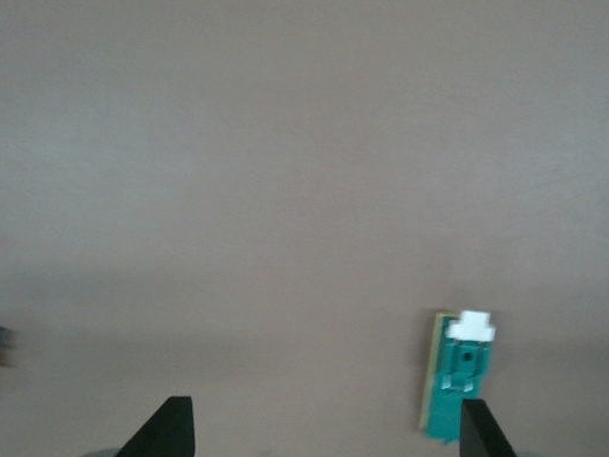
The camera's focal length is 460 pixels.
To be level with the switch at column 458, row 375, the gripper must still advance 25.4 centimeters.
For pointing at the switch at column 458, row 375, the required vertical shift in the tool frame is down.
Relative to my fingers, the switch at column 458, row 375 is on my right.
